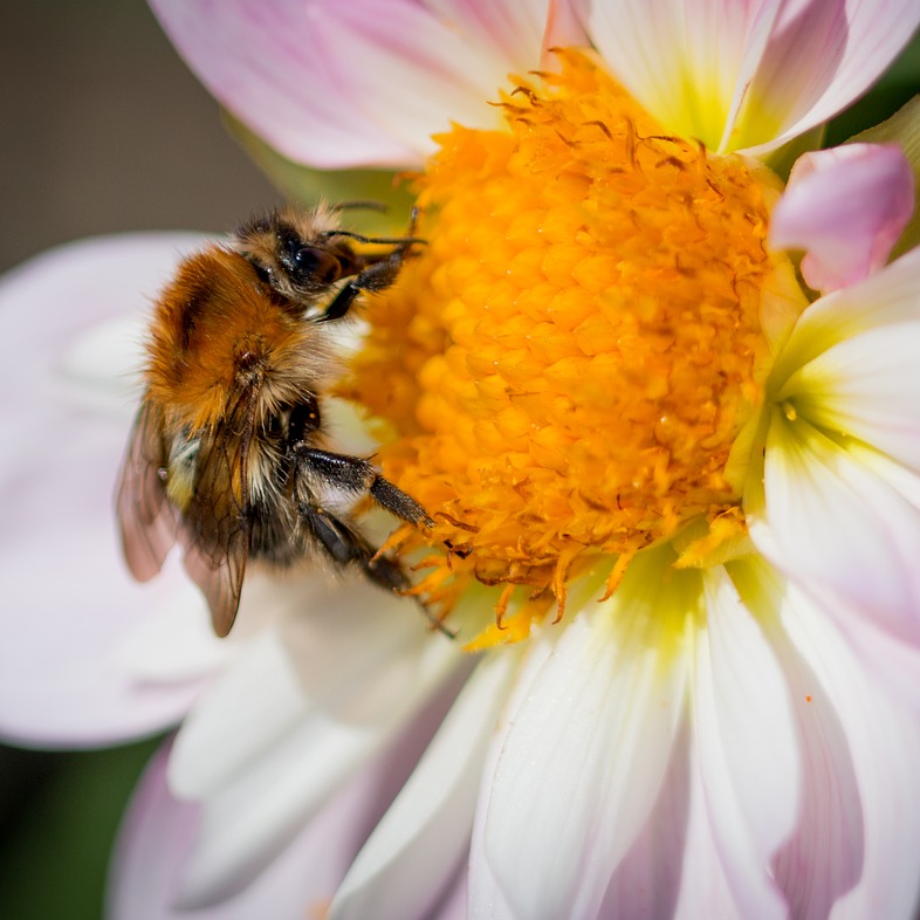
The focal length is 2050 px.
Quick check: width of the flower disc florets in cm?
Answer: 1.5
How long is it, the bee in cm?
Answer: 1.3
How distant is the bee at pixel x=254, y=412 from the flower disc florets at pixel x=572, y=340 in cm?
Answer: 1.0
